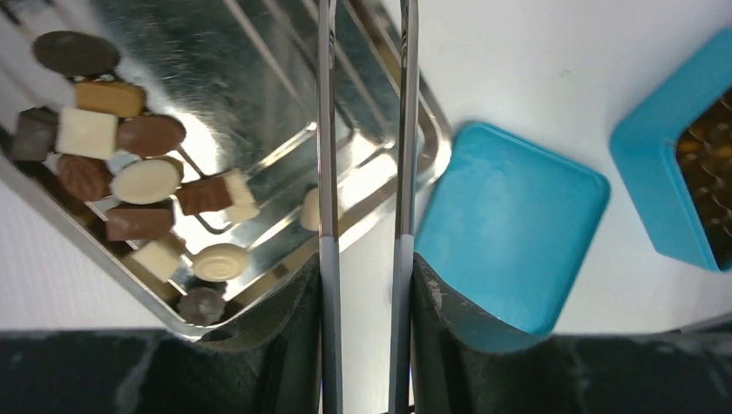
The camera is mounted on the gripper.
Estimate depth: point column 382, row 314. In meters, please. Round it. Roughly 0.33 m.
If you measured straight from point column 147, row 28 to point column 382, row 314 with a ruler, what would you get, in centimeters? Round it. 27 cm
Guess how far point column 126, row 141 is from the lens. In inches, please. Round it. Its depth is about 9 in.
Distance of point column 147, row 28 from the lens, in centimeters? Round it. Looks like 23 cm.
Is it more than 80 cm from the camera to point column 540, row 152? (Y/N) N
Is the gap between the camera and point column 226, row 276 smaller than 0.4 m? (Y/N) Y
